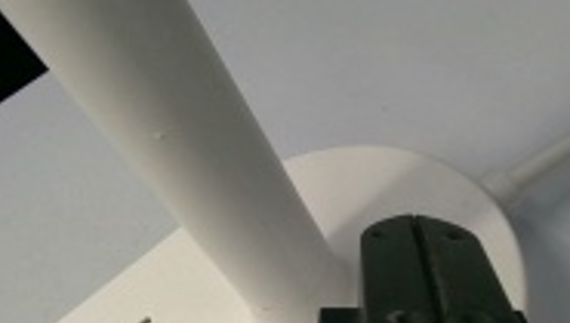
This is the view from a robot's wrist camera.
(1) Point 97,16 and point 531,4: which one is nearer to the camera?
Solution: Point 97,16.
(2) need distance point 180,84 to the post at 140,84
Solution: 0.6 centimetres.
